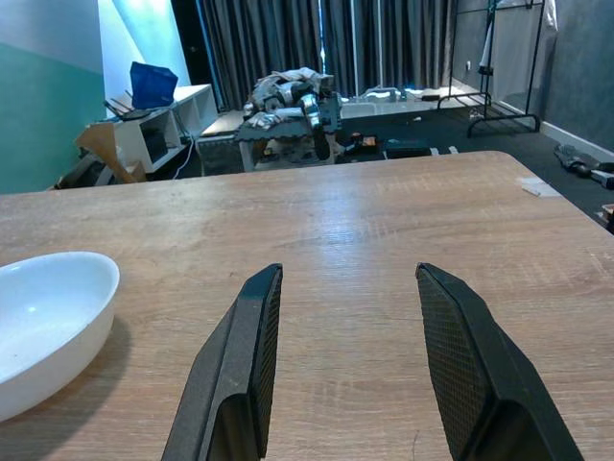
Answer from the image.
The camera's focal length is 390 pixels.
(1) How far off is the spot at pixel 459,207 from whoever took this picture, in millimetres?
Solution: About 421 millimetres.
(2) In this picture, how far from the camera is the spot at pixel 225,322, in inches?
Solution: Depth: 3.1 inches.
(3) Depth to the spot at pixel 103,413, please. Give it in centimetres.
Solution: Around 23.7 centimetres.
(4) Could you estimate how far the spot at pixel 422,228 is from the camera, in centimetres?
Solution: Roughly 39.0 centimetres from the viewpoint.
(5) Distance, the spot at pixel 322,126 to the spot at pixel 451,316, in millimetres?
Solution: 1636 millimetres
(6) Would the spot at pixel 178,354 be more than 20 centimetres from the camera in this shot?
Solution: yes
